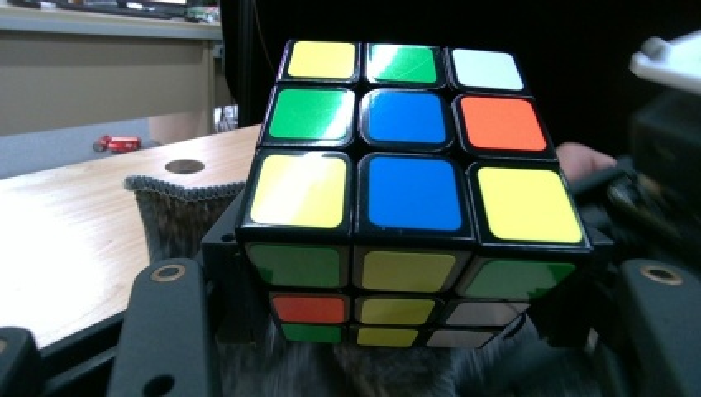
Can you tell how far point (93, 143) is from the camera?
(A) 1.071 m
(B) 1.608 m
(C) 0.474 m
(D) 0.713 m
B
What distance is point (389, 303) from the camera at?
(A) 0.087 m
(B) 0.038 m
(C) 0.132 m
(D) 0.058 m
A
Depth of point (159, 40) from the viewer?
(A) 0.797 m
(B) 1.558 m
B
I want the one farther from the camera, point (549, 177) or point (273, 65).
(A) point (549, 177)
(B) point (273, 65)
B
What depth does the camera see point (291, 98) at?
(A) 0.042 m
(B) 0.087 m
B
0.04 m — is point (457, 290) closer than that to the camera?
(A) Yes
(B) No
B
